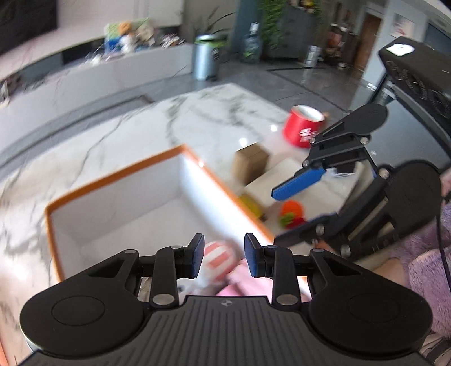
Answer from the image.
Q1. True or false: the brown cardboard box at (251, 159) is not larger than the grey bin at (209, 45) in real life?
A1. true

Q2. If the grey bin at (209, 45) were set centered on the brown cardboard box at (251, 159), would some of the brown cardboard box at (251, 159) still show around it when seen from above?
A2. no

